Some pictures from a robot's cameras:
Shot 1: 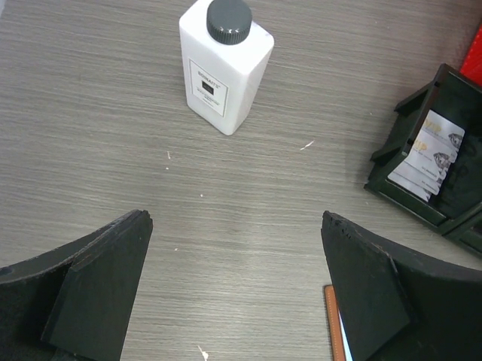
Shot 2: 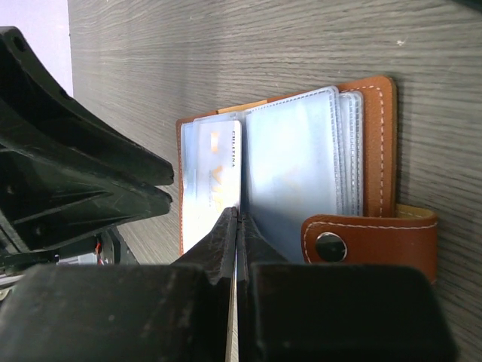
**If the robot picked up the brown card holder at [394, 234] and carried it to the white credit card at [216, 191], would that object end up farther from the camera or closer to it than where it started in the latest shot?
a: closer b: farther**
b

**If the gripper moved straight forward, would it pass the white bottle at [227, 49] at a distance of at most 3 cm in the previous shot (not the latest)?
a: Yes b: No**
a

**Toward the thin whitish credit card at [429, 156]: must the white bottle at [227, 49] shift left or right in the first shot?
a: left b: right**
b

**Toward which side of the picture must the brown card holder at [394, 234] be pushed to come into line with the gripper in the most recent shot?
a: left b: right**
a

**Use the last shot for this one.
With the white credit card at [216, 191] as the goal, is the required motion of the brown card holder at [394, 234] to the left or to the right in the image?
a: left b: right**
a

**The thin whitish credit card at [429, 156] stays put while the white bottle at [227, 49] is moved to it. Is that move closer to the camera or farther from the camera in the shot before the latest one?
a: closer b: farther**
b

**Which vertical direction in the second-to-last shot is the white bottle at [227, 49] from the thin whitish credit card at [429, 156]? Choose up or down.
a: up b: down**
a

